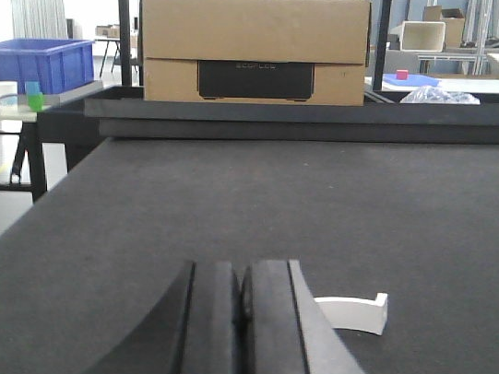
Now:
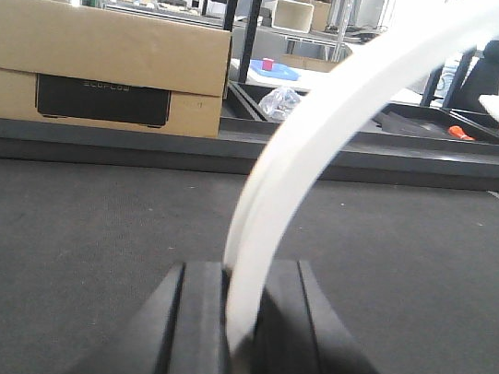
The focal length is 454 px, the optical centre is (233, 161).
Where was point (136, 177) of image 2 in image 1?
[288, 146]
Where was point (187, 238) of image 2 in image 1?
[347, 181]
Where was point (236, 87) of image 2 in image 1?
[372, 94]
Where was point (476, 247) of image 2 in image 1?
out of view
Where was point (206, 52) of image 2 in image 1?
[346, 22]
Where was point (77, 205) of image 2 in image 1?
[239, 163]
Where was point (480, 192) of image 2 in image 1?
out of view
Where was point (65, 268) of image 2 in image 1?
[238, 197]
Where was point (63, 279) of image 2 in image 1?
[237, 203]
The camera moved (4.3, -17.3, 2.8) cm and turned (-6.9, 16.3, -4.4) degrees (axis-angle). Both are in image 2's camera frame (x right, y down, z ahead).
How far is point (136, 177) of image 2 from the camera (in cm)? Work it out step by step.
In image 1: (288, 146)
Lens distortion: small
Corrected for the turn = (288, 146) rotated by (6.9, -16.3, 4.4) degrees = (161, 90)
Parallax in y = 90 − 177 = -87 px
Pixels from centre = 90 − 161 = -71 px
Depth = (focal length × move down − pixels from centre × move ahead) / parallax = (454 × (-17.3) − (-71) × 2.8) / (-87) = (-7854.2 − (-198.8)) / (-87) = -7655.4 / (-87) = 88.0 cm
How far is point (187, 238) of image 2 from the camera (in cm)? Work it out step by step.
In image 1: (347, 181)
Lens distortion: small
Corrected for the turn = (347, 181) rotated by (6.9, -16.3, 4.4) degrees = (216, 130)
Parallax in y = 130 − 238 = -108 px
Pixels from centre = 130 − 161 = -31 px
Depth = (focal length × move down − pixels from centre × move ahead) / parallax = (454 × (-17.3) − (-31) × 2.8) / (-108) = (-7854.2 − (-86.8)) / (-108) = -7767.4 / (-108) = 71.9 cm
